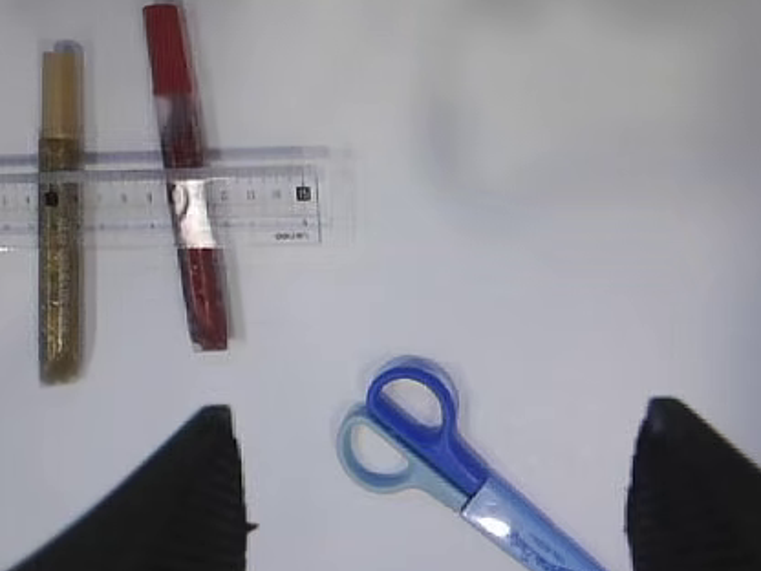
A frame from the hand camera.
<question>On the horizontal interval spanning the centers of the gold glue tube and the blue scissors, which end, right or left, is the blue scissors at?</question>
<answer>right</answer>
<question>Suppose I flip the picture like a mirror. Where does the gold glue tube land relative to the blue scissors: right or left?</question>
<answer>right</answer>
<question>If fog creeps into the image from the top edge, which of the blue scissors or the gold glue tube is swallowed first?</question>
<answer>the gold glue tube</answer>
